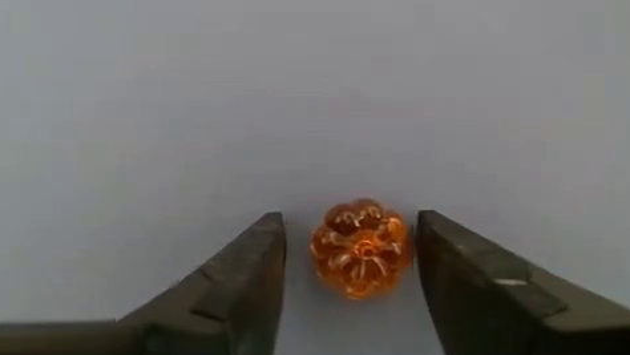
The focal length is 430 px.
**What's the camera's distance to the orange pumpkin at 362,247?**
10.2 centimetres.

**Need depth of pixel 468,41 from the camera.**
11.3 centimetres.

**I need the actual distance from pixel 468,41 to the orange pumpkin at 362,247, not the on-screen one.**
6.1 centimetres.

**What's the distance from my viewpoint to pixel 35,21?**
10.7 centimetres.

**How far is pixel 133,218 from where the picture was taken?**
10.8 centimetres.

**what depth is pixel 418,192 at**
11.2 centimetres.

